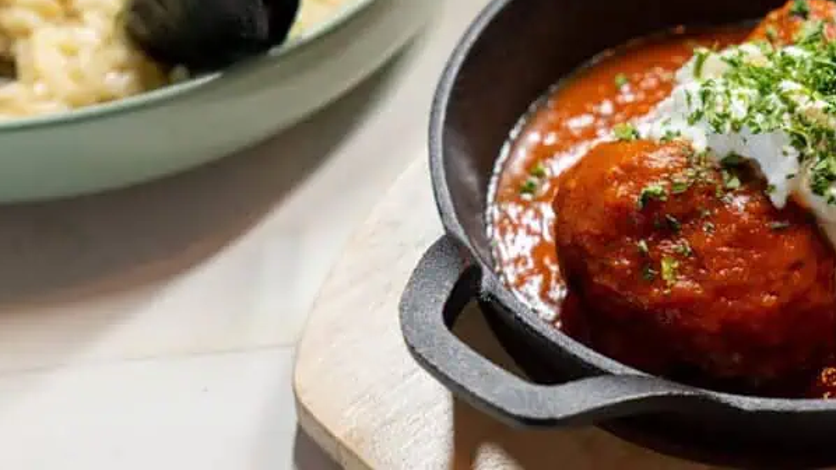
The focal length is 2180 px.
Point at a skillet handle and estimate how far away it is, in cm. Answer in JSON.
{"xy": [495, 382], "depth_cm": 46.5}
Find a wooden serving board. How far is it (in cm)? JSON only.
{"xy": [459, 437], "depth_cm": 52.5}
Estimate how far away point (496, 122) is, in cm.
57.6
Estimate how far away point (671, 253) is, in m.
0.499
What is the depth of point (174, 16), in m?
0.578
